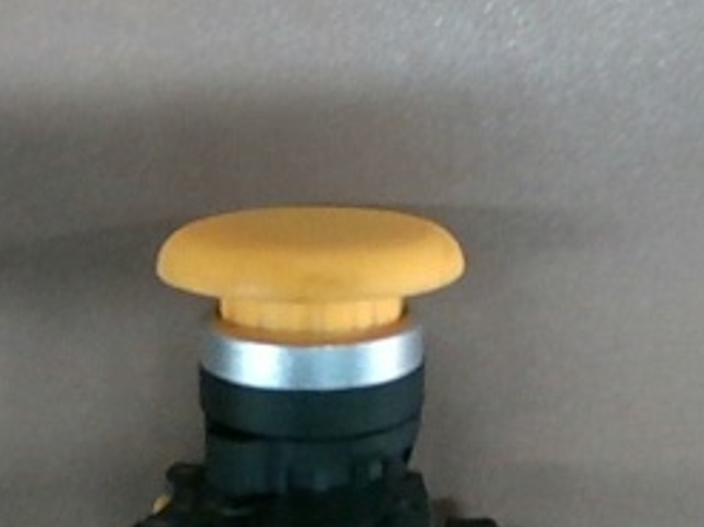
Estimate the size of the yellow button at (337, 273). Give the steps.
Actual size ≈ 4.0 cm
Endpoints: (158, 273), (460, 273)
Apparent size = 460 - 158 = 302 px
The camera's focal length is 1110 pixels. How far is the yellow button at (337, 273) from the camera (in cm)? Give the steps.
Depth = focal length × actual size / apparent size = 1110 × 4.0 / 302 = 14.7 cm
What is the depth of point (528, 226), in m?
0.167
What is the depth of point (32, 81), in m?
0.161
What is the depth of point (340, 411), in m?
0.141
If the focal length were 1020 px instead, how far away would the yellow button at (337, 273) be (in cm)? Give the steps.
Depth = focal length × actual size / apparent size = 1020 × 4.0 / 302 = 13.5 cm
